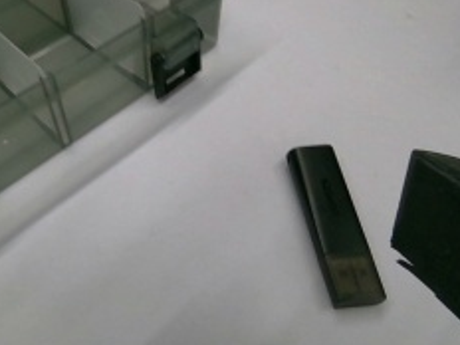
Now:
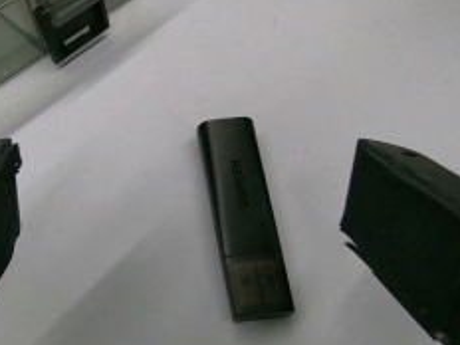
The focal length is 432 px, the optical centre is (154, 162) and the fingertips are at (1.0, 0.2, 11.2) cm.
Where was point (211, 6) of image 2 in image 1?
[282, 54]
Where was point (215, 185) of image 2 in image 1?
[308, 198]
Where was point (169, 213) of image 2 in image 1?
[269, 221]
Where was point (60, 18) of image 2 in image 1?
[169, 63]
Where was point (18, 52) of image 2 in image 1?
[124, 89]
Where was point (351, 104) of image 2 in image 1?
[412, 136]
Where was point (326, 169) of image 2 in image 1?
[396, 188]
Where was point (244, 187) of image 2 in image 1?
[334, 200]
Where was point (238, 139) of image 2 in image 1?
[324, 162]
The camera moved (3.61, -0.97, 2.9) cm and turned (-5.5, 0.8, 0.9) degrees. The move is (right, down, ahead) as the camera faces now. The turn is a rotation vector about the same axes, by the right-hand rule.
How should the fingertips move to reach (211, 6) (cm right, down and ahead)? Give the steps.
Match in image 1: (282, 54)
Lens distortion: small
Corrected for the turn = (282, 54) rotated by (5.5, -0.8, -0.9) degrees = (277, 7)
Disparity in x = 277 - 211 = 66 px
Pixels from centre = 277 - 154 = 123 px
Depth = (focal length · move right - pixels from centre · move ahead) / disparity = (432 · 3.61 - 123 · 2.9) / 66 = (1559.52 - 356.7) / 66 = 1202.82 / 66 = 18.2 cm
Right of the camera = (x - centre x) · depth / focal length = (211 - 154) · 18.2 / 432 = 2.4 cm
Down from the camera = (y - centre y) · depth / focal length = (6 - 162) · 18.2 / 432 = -6.6 cm
Offset = (right, down, depth) - fingertips = (2.4, -6.6, 18.2) - (1.0, 0.2, 11.2) = (1.4, -6.8, 7.0) cm
Is that point where the fingertips would close? no
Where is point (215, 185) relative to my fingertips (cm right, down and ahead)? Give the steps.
Match in image 1: (308, 198)
Lens distortion: small
Corrected for the turn = (308, 198) rotated by (5.5, -0.8, -0.9) degrees = (301, 154)
Disparity in x = 301 - 215 = 86 px
Pixels from centre = 301 - 154 = 147 px
Depth = (focal length · move right - pixels from centre · move ahead) / disparity = (432 · 3.61 - 147 · 2.9) / 86 = (1559.52 - 426.3) / 86 = 1133.22 / 86 = 13.2 cm
Right of the camera = (x - centre x) · depth / focal length = (215 - 154) · 13.2 / 432 = 1.9 cm
Down from the camera = (y - centre y) · depth / focal length = (185 - 162) · 13.2 / 432 = 0.7 cm
Offset = (right, down, depth) - fingertips = (1.9, 0.7, 13.2) - (1.0, 0.2, 11.2) = (0.9, 0.5, 2.0) cm
Is that point where the fingertips would close? no
